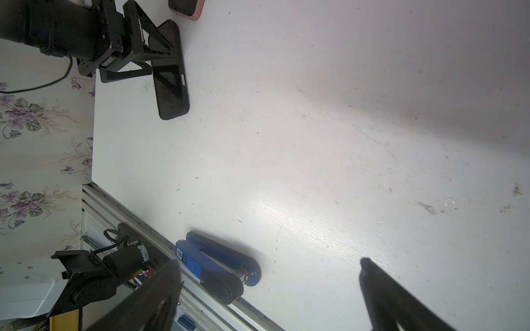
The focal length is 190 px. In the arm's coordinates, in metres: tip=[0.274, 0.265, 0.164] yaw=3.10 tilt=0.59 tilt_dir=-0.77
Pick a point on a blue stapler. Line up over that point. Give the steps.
Blue stapler: pixel (203, 254)
Going straight down, the gripper lands at: (323, 197)
Gap right in the picture ~ -0.181 m
Gap up in the picture ~ -0.104 m
Picture right, in the arm's axes = (cos(yaw), sin(yaw)) = (cos(3.10), sin(3.10)) = (-0.999, 0.042)
Picture up, in the arm's axes = (-sin(yaw), cos(yaw)) = (-0.042, -0.999)
Move = gap right * picture right + gap up * picture up = -0.181 * (-0.999, 0.042) + (-0.104) * (-0.042, -0.999) = (0.185, 0.096) m
Target = tip + move = (0.274, 0.265) + (0.185, 0.096) = (0.459, 0.361) m
Length of the move = sqrt(0.185**2 + 0.096**2) = 0.208 m
Lined up before the move (within 0.02 m)? 0.208 >= 0.02, so no
